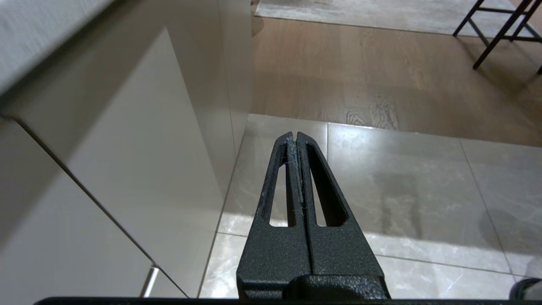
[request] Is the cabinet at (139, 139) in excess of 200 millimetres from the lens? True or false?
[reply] true
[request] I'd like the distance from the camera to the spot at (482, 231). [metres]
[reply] around 0.982 metres
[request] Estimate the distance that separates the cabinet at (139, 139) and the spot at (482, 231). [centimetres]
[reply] around 116.2 centimetres
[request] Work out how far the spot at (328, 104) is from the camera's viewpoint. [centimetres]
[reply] around 142.7 centimetres
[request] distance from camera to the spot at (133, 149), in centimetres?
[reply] around 34.1 centimetres
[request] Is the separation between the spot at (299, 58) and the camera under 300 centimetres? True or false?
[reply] true
